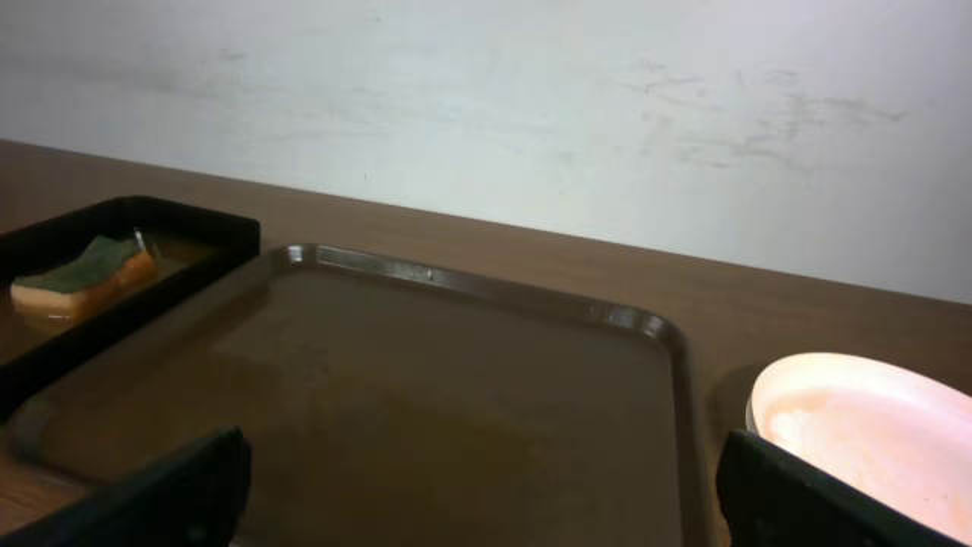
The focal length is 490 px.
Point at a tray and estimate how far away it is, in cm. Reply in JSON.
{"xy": [456, 395], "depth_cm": 35.5}
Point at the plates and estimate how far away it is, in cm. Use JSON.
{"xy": [874, 426], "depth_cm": 34.1}
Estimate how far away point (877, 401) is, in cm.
35.5
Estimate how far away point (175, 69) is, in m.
0.688
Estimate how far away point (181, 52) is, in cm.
67.4
